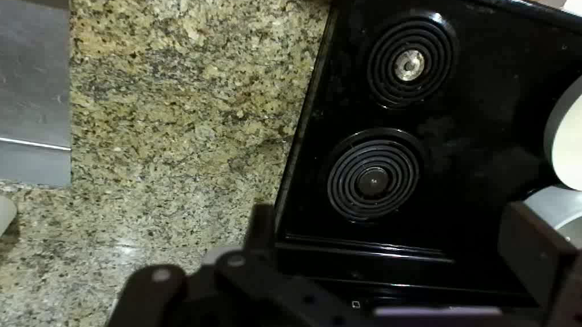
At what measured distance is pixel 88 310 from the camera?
79.2cm

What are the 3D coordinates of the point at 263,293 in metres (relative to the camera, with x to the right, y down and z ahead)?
(-0.006, 0.029, 0.094)

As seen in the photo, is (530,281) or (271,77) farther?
(271,77)

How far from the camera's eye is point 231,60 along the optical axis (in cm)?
72.5

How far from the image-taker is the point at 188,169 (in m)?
0.828

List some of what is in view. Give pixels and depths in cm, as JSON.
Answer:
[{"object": "black stove", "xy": [476, 132], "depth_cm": 79.1}]

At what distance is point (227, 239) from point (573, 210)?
28.63 inches

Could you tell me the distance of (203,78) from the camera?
0.737 m

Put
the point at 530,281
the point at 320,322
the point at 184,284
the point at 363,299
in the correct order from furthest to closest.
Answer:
1. the point at 363,299
2. the point at 530,281
3. the point at 184,284
4. the point at 320,322

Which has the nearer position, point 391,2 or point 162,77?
point 391,2

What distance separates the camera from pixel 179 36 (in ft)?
2.293

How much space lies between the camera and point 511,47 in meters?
0.704

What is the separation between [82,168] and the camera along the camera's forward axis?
807mm

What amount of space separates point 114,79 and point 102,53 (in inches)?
1.74

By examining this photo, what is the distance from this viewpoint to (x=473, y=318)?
0.092m

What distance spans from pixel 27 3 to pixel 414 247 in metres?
0.904

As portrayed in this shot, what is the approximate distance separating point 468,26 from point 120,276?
814 mm

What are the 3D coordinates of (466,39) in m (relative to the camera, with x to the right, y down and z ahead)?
(0.292, -0.206, 0.690)
